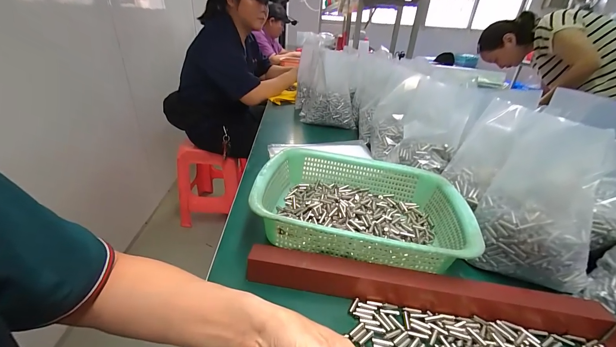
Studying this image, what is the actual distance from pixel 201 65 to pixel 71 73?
0.725m

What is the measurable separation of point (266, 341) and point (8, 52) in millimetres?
1833

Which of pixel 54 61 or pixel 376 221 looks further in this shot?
pixel 54 61

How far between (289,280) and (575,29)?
140.8cm

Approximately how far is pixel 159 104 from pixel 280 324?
1317 mm

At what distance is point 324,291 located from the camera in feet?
1.066

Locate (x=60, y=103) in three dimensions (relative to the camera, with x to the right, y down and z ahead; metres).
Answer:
(-1.231, -0.347, 1.355)

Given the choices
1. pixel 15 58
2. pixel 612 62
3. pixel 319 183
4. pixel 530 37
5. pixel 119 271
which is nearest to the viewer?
pixel 119 271

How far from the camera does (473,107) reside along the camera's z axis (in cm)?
49.1

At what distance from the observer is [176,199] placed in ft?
5.943

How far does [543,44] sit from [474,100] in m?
0.958

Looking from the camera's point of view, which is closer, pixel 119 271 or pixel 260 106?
pixel 119 271

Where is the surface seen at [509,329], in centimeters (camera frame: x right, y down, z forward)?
(21.7, 16.8, 29.3)

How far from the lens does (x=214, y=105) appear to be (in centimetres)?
119.4

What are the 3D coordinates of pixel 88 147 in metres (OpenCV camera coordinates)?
(-1.164, -0.139, 1.442)

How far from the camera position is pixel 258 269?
316 millimetres

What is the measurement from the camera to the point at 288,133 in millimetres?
899

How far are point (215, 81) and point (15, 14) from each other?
0.910 m

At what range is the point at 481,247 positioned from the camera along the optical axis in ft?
1.020

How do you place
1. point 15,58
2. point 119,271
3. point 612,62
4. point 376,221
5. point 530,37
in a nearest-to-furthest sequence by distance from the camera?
point 119,271 < point 376,221 < point 612,62 < point 530,37 < point 15,58

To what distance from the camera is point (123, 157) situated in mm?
1471

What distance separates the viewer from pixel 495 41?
4.185ft

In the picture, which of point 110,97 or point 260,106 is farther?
point 110,97
